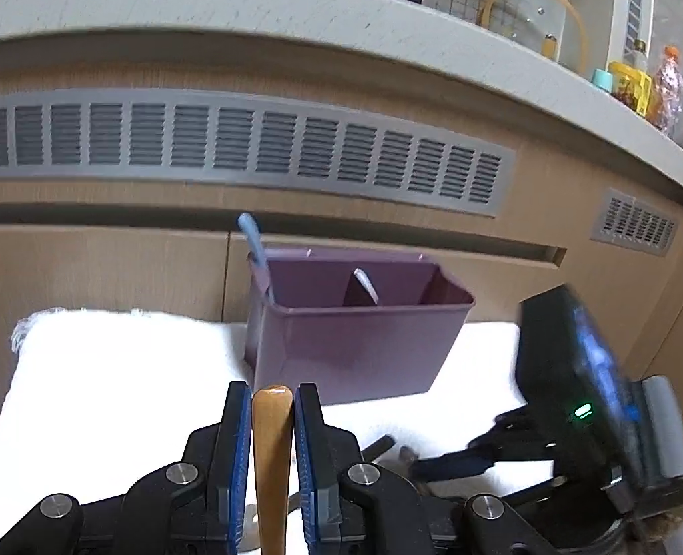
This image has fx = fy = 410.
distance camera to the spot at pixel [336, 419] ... 32.9 centimeters
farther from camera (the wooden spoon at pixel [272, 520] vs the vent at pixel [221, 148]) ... the vent
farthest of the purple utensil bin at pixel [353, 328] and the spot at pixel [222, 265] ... the spot at pixel [222, 265]
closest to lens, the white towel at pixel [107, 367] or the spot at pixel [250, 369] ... the white towel at pixel [107, 367]
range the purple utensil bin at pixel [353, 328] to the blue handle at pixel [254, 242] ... 10.0 centimeters
